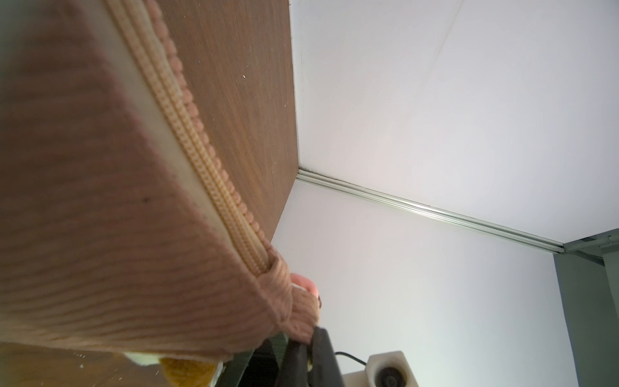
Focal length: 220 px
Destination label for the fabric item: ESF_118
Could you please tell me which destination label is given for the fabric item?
The destination label given for the fabric item is ESF_118.
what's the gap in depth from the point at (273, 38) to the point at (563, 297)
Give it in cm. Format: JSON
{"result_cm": 27}
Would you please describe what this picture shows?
A pink ribbed fabric item with a zipper is seen up close over a brown wood-grain surface, with white panels and a white device with a dark round opening in the background.
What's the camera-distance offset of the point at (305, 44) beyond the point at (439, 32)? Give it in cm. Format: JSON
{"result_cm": 9}
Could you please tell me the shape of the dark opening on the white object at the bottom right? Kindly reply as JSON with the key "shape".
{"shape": "round"}
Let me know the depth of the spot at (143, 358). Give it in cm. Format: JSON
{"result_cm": 8}
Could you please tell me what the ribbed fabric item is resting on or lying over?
The ribbed fabric item is over a brown wood-grain surface.
